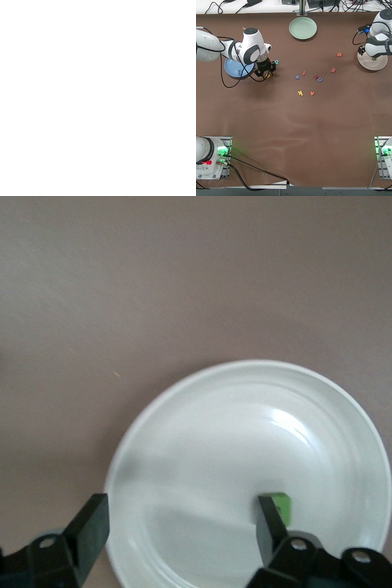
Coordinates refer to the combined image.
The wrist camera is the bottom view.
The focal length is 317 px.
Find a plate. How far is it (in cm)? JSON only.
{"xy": [211, 433], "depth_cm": 22.0}
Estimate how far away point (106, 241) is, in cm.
21.2
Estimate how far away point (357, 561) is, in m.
0.099
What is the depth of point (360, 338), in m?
0.240
